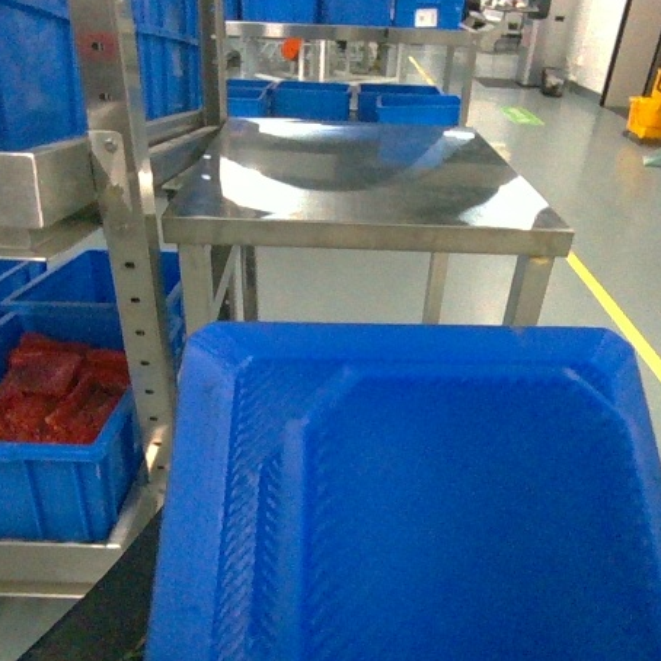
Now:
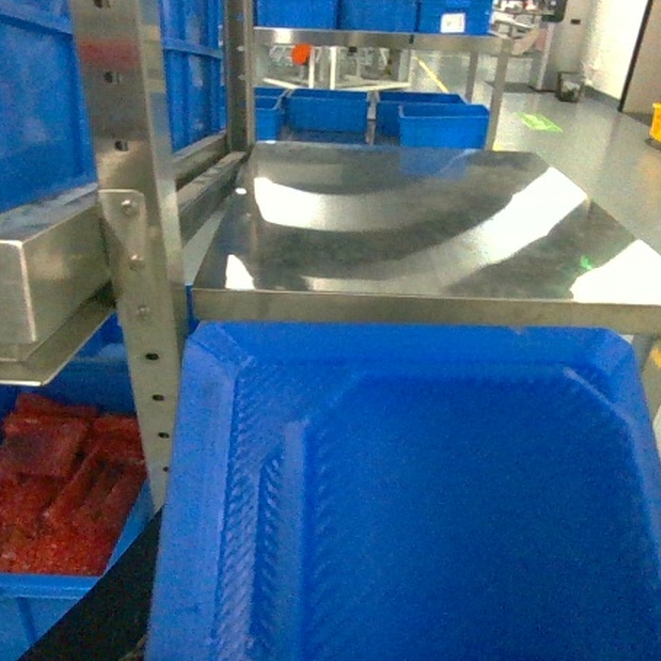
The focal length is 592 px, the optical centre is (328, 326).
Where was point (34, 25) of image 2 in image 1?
[36, 10]
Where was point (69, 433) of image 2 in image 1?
[66, 362]
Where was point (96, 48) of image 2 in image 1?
[86, 26]
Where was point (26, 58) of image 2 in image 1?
[33, 36]
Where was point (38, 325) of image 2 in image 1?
[44, 216]
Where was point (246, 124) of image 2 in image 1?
[219, 102]
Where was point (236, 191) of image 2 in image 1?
[204, 156]
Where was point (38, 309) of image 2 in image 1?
[45, 205]
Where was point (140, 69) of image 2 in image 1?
[117, 40]
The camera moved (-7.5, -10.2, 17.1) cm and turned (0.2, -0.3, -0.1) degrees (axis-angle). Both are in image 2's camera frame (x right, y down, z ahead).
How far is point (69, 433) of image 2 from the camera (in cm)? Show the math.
Same point in image 1: (66, 362)
Lens distortion: small
With the camera's turn undone = (66, 362) rotated by (-0.2, 0.3, 0.1) degrees = (70, 364)
Parallax in y = 364 − 433 = -69 px
Pixels from centre = 364 − 326 = 38 px
Depth = (focal length × move down − pixels from centre × move ahead) ÷ parallax = (592 × (-10.2) − 38 × 17.1) ÷ (-69) = (-6038.4 − 649.8) ÷ (-69) = -6688.2 ÷ (-69) = 96.9 cm
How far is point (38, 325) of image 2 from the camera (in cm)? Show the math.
Same point in image 1: (44, 216)
Lens distortion: small
With the camera's turn undone = (44, 216) rotated by (-0.2, 0.3, 0.1) degrees = (48, 218)
Parallax in y = 218 − 325 = -107 px
Pixels from centre = 218 − 326 = -108 px
Depth = (focal length × move down − pixels from centre × move ahead) ÷ parallax = (592 × (-10.2) − (-108) × 17.1) ÷ (-107) = (-6038.4 − (-1846.8)) ÷ (-107) = -4191.6 ÷ (-107) = 39.2 cm
